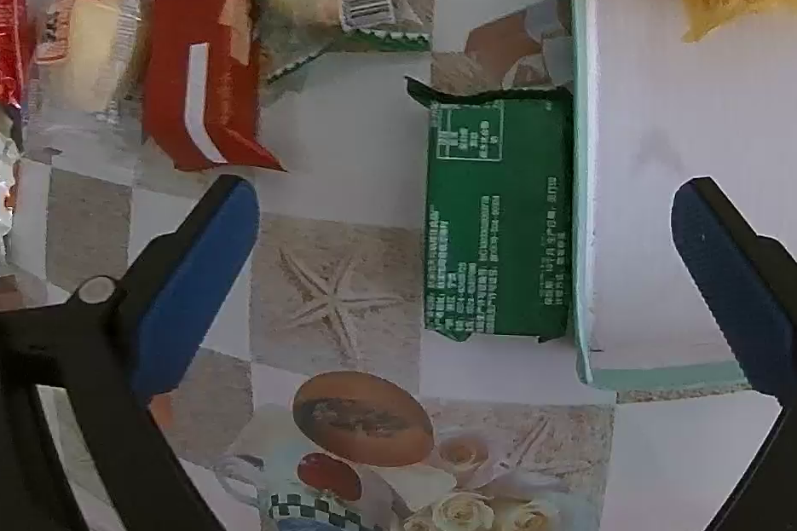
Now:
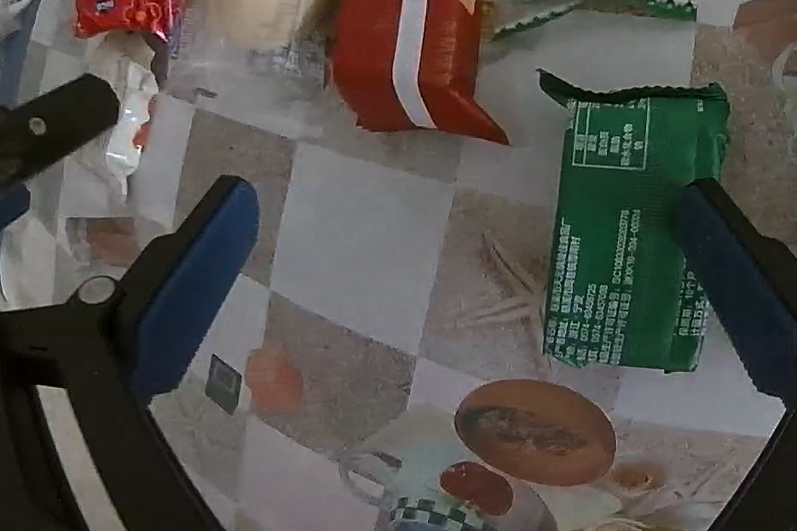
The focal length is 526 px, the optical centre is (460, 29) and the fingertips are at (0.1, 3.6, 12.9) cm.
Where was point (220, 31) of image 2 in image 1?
[59, 98]
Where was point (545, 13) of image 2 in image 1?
[304, 58]
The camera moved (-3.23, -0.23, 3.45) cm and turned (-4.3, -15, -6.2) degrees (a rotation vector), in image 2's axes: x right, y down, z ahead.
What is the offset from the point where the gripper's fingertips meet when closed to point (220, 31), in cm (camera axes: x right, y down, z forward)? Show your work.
Match in image 1: (59, 98)
Lens distortion: too large to triangulate
Estimated depth: about 16.7 cm
Right of the camera: about -8.2 cm
Down from the camera: about 0.1 cm
Offset = (right, down, depth) - fingertips = (-8.2, 0.1, 16.7) - (0.1, 3.6, 12.9) = (-8.3, -3.5, 3.8) cm
Between the fingers? no
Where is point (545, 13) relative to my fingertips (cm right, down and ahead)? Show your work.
Match in image 1: (304, 58)
Lens distortion: small
Corrected for the turn = (304, 58) rotated by (4.3, 15, 6.2) degrees = (446, 9)
Shift in x = 446 - 545 = -99 px
Pixels from centre = 446 - 460 = -14 px
Depth = (focal length * move right - pixels from centre * move ahead) / shift = (526 * (-3.23) - (-14) * 3.45) / (-99) = (-1698.98 - (-48.3)) / (-99) = -1650.68 / (-99) = 16.7 cm
Right of the camera = (x - centre x) * depth / focal length = (545 - 460) * 16.7 / 526 = 2.7 cm
Down from the camera = (y - centre y) * depth / focal length = (13 - 29) * 16.7 / 526 = -0.5 cm
Offset = (right, down, depth) - fingertips = (2.7, -0.5, 16.7) - (0.1, 3.6, 12.9) = (2.6, -4.1, 3.8) cm
Between the fingers? no
